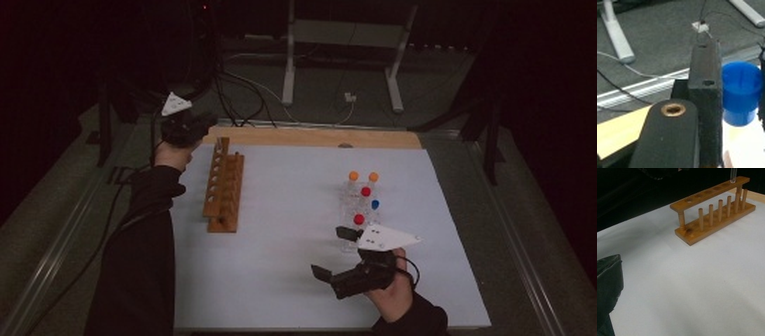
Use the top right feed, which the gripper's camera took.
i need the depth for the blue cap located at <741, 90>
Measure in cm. The depth is 9.2 cm.
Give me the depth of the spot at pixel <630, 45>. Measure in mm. Roughly 1501 mm from the viewpoint.
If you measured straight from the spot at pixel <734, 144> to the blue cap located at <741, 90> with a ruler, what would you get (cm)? Approximately 2.1 cm.
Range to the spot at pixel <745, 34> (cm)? Roughly 153.6 cm.
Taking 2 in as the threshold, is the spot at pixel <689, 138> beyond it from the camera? Yep.
